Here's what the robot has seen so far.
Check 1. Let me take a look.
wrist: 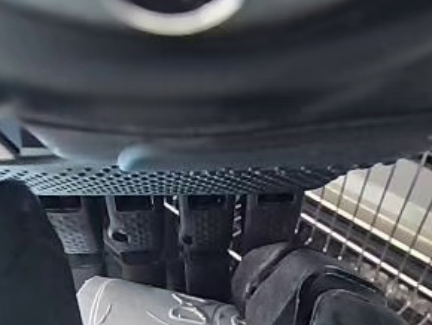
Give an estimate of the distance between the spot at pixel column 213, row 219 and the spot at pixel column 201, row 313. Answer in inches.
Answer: 1 in
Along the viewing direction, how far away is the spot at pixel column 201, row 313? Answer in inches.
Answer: 4 in
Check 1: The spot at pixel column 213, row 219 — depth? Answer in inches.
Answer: 5 in
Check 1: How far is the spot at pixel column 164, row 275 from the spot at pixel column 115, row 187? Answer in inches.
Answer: 2 in
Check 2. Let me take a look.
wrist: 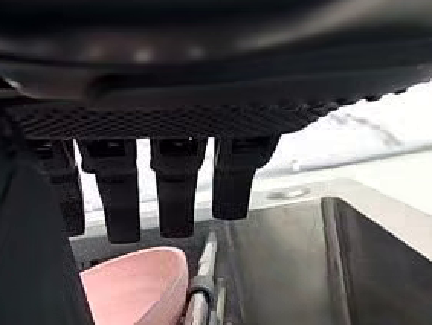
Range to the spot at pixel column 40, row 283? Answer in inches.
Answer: 2 in
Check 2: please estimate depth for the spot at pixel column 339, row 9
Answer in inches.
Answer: 2 in
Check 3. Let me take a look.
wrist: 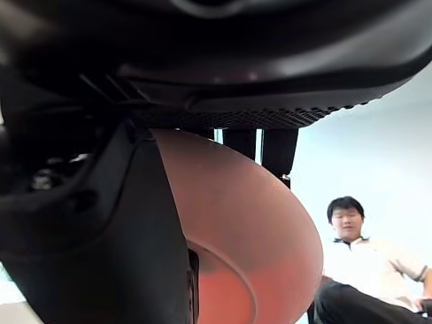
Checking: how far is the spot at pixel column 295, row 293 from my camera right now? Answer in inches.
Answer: 4 in
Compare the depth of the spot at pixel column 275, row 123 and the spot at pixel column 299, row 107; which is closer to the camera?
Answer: the spot at pixel column 299, row 107
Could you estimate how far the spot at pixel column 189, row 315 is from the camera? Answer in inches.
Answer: 3 in
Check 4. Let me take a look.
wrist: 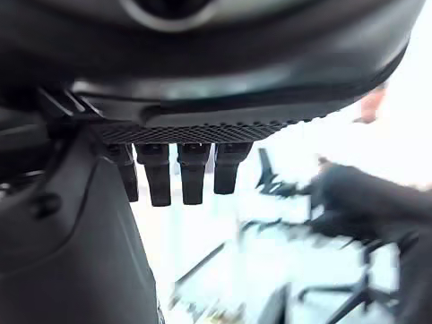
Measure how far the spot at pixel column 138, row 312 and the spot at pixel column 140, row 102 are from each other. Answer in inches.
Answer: 2 in
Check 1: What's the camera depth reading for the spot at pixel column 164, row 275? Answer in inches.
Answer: 5 in
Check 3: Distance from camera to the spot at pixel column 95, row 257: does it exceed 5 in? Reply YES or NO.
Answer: NO
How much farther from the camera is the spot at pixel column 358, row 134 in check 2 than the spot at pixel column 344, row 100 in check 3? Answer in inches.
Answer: 17 in
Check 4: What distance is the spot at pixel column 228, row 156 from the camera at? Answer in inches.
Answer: 5 in
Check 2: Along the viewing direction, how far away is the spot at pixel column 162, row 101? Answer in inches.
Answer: 3 in
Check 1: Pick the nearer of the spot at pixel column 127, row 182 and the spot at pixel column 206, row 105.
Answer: the spot at pixel column 206, row 105
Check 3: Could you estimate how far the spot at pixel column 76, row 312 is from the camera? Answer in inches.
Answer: 2 in
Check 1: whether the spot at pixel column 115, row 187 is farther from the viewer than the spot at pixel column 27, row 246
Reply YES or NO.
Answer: YES
